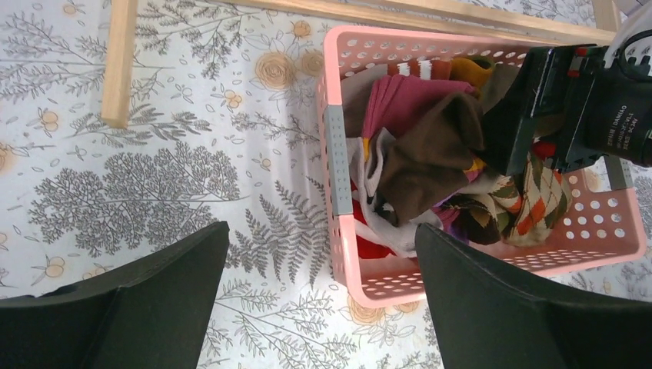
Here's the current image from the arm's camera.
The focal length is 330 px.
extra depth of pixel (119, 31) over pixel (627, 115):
3.9 cm
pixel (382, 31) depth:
26.4 cm
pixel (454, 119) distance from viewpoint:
27.4 cm
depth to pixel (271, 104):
31.3 cm
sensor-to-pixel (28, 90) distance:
26.0 cm
